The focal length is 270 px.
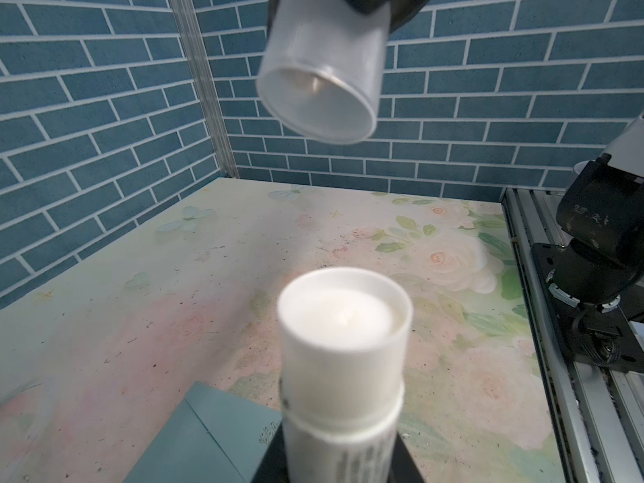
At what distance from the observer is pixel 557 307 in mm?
309

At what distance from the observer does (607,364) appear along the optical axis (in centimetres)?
24.9

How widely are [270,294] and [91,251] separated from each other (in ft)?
1.322

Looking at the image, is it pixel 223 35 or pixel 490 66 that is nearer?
pixel 490 66

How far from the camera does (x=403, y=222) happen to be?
50.9cm

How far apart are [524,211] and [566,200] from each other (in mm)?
256

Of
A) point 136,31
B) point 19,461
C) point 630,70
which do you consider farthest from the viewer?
point 136,31

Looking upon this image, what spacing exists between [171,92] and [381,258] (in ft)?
1.967

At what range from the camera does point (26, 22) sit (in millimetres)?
444

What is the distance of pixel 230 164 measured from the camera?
816 mm

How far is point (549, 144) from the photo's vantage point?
514 millimetres

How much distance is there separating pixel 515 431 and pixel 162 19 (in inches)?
34.68

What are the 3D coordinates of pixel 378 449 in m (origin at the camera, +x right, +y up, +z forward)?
(0.012, -0.040, 0.052)

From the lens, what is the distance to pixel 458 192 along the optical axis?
62.2 centimetres

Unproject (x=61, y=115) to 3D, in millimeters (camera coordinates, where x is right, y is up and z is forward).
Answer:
(-429, 194, 486)

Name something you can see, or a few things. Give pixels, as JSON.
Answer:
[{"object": "glue stick", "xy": [344, 334]}]

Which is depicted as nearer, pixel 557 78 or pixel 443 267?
pixel 443 267

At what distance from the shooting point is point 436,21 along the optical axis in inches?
19.46
